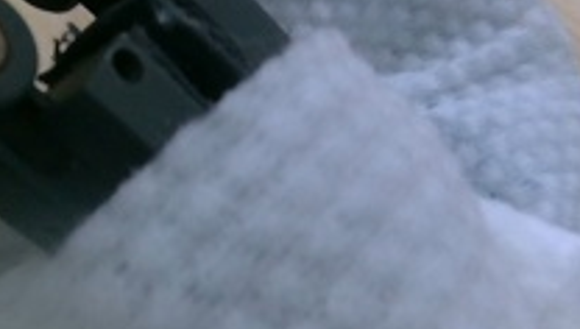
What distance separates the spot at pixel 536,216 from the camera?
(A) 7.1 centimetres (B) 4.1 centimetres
A
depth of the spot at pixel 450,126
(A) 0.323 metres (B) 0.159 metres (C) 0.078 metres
C
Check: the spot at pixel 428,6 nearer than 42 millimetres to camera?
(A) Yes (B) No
B
